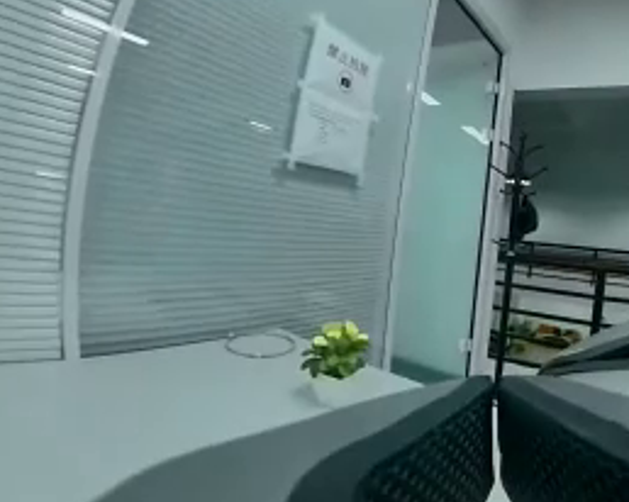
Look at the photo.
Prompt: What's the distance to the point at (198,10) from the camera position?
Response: Approx. 0.861 m

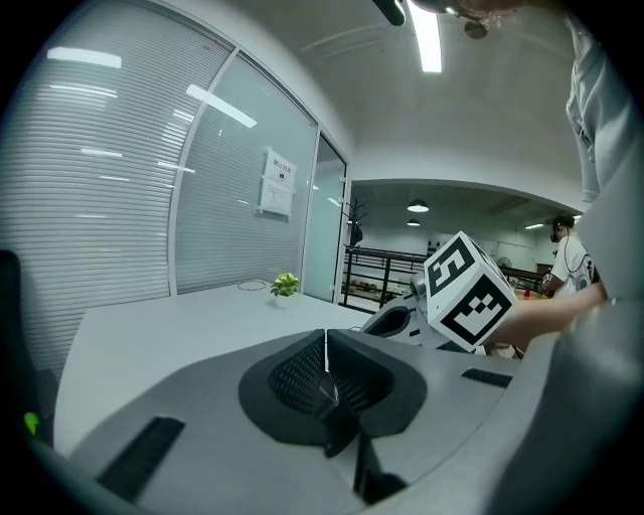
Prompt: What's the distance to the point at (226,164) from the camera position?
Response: Approx. 0.716 m

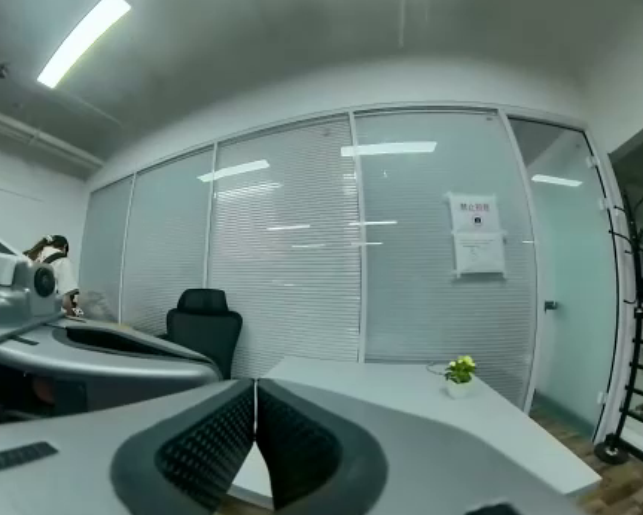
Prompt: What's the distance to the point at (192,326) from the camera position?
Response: Approx. 1.206 m

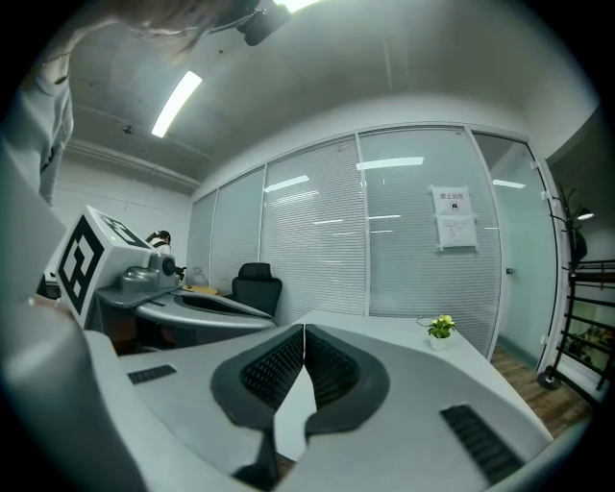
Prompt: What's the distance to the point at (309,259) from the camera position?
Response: Approx. 1.237 m

